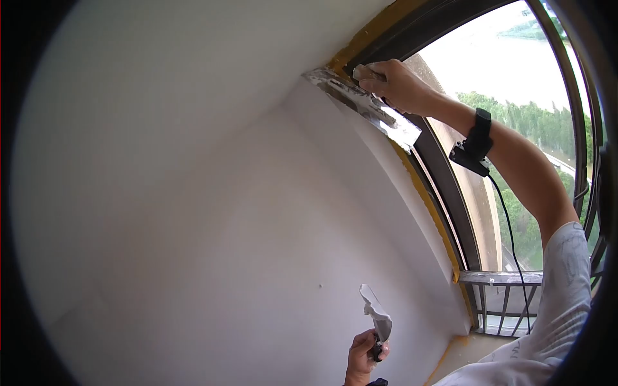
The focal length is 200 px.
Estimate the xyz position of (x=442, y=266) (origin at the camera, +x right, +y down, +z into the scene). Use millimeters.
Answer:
(431, 244, 510)

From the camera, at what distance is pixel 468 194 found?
98.8 cm

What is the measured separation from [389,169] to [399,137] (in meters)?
0.12

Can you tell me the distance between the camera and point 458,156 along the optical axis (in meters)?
0.23

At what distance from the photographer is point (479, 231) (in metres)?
1.06

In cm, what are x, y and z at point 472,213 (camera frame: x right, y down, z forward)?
(110.7, 15.2, 101.0)

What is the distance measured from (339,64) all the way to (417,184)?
0.34 metres

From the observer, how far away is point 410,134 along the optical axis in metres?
0.32

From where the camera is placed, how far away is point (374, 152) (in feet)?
1.34

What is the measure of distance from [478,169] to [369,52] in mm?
280

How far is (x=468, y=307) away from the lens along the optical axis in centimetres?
63.0

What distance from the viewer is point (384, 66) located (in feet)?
0.80

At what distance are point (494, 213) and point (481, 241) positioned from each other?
286mm

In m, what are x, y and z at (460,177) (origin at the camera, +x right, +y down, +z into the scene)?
(0.900, -0.086, 0.942)

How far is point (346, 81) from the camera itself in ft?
1.20

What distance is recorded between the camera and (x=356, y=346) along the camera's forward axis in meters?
0.32

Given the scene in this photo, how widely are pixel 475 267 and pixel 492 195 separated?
1.10m
